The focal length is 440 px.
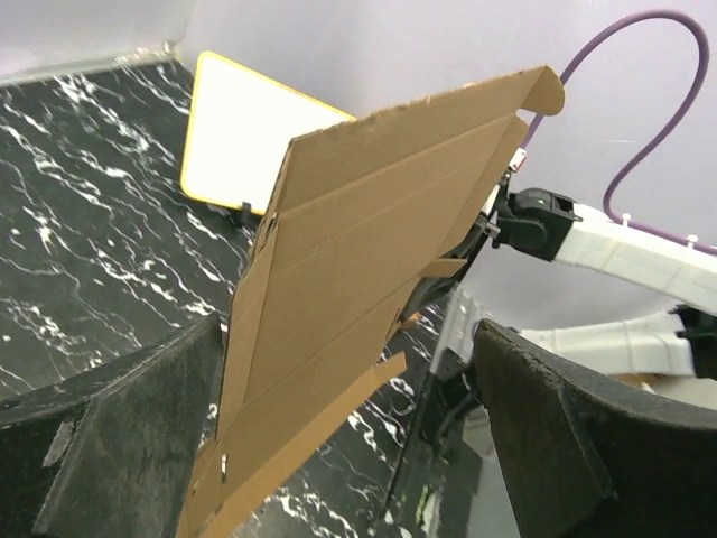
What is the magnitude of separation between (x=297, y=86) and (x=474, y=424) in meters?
0.675

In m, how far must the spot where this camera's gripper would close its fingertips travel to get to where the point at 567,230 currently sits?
0.394

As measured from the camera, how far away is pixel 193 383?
12.4 centimetres

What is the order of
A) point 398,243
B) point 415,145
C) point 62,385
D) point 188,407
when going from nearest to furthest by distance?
point 62,385, point 188,407, point 415,145, point 398,243

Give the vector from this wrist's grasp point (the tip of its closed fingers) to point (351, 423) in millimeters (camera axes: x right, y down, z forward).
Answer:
(3, 173, 408)

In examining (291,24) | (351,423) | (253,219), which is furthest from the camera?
(291,24)

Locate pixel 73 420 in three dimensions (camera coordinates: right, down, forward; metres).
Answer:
(-0.045, 0.024, 0.071)

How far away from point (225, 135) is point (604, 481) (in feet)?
2.095

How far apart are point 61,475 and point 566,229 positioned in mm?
486

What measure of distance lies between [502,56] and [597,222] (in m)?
0.358

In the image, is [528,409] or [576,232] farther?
[576,232]

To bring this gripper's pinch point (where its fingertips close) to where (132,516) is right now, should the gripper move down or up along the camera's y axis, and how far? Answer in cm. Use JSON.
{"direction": "down", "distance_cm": 3.2}

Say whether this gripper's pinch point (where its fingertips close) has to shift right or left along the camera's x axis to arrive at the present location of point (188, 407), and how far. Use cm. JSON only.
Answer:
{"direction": "left", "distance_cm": 4.3}

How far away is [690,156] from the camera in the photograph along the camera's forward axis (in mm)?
646

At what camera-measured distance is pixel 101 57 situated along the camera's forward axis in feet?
2.311

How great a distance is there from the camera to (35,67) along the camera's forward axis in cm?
60.8

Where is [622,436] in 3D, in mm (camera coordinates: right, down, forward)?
(42, 25, 67)

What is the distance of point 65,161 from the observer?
54.3cm

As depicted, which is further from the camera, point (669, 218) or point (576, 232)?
point (669, 218)

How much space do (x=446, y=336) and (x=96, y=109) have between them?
667mm

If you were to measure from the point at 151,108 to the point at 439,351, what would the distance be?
0.623 metres

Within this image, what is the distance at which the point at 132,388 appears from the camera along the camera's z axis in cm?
9.0

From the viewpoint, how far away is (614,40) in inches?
24.25

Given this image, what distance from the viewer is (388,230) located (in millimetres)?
241

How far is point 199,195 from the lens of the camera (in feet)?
1.972

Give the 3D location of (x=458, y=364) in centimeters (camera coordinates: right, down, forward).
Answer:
(18.4, 15.8, 74.7)

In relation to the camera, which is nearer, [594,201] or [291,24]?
[594,201]
